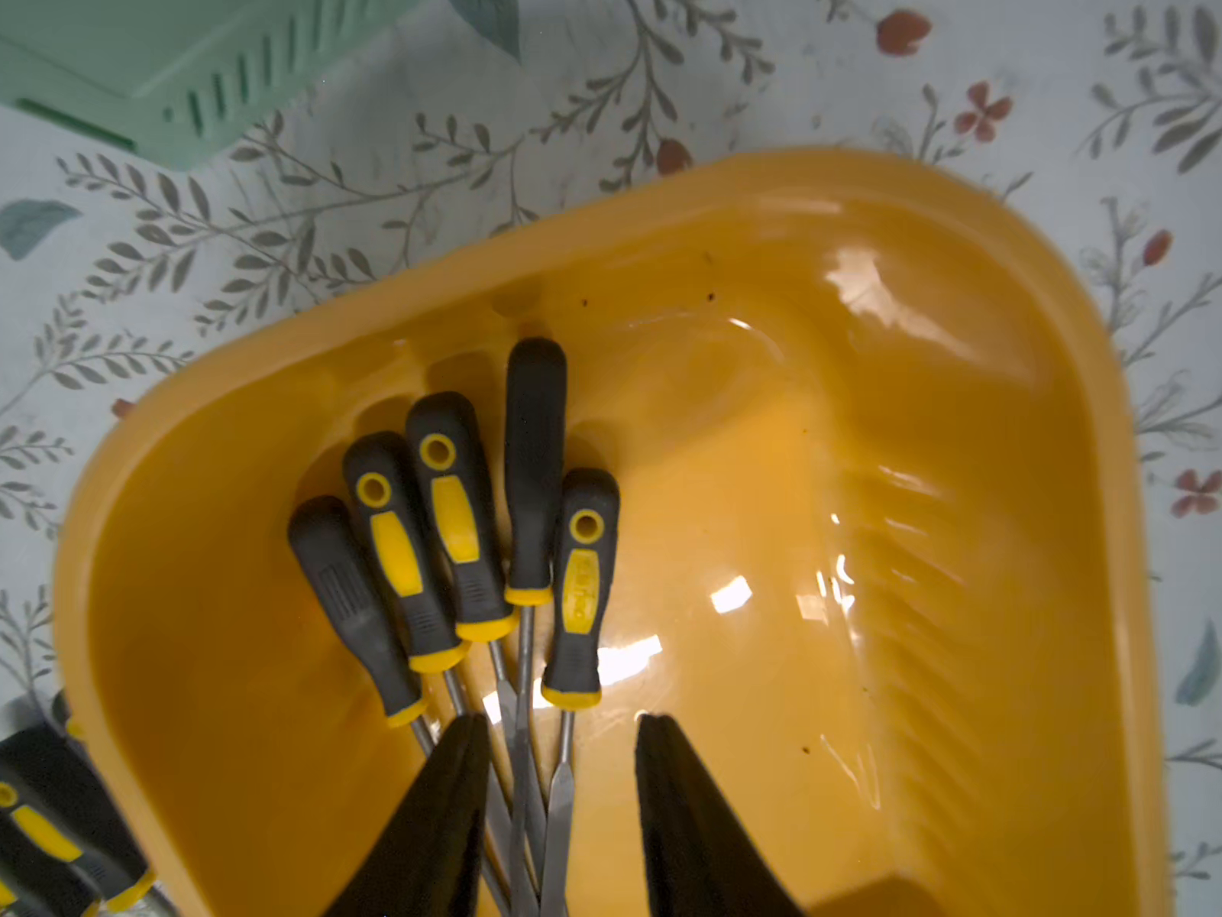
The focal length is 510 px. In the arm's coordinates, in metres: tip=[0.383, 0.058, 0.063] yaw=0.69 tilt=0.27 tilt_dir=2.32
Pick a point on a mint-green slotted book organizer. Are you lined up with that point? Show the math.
Mint-green slotted book organizer: at (159, 78)
Spot straight below the gripper: (572, 627)
Error right in the image ≈ -0.080 m
Error up in the image ≈ 0.113 m
Image right, in the arm's axes = (cos(yaw), sin(yaw)) = (cos(0.69), sin(0.69)) = (0.771, 0.637)
Image up, in the arm's axes = (-sin(yaw), cos(yaw)) = (-0.637, 0.771)
Move = error right × image right + error up × image up = -0.080 × (0.771, 0.637) + 0.113 × (-0.637, 0.771) = (-0.134, 0.036) m
New position = tip + move = (0.383, 0.058) + (-0.134, 0.036) = (0.249, 0.094) m
Length of the move = √((-0.134)² + 0.036²) = 0.139 m
Lined up (within 0.02 m)? 0.139 ≥ 0.02, so no
